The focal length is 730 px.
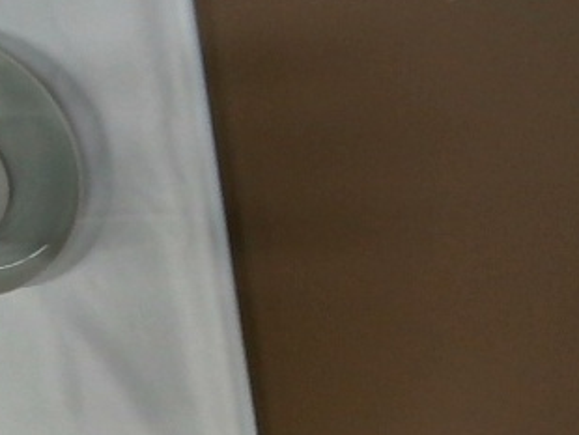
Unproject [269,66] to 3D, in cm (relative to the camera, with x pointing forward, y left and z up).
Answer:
(45.5, 1.2, 9.5)

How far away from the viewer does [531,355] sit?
0.50m

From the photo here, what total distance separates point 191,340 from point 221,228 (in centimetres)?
9.2

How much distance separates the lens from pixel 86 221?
19.84 inches

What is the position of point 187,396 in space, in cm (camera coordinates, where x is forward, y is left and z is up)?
(54.5, 7.6, -13.4)

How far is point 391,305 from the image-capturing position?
19.78 inches

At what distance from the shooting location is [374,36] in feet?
1.45

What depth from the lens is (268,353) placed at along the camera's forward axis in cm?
52.5

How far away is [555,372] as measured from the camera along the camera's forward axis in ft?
1.66

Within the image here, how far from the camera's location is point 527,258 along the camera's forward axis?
1.576ft

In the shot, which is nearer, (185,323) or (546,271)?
(546,271)

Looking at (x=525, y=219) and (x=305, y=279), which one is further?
(x=305, y=279)

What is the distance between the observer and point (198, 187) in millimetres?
487

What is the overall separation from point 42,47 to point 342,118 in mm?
198

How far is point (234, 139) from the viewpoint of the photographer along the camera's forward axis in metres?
0.47

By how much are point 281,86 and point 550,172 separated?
0.593 ft

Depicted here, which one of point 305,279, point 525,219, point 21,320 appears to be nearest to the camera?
point 525,219

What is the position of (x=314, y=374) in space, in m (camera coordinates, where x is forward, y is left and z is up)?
(0.527, -0.019, -0.114)

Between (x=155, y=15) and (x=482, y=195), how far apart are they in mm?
237

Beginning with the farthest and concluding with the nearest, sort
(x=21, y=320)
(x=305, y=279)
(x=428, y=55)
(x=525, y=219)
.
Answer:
(x=21, y=320) > (x=305, y=279) > (x=525, y=219) > (x=428, y=55)

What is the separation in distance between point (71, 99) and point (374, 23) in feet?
0.66

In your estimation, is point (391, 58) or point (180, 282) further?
point (180, 282)

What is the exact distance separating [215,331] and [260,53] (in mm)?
201
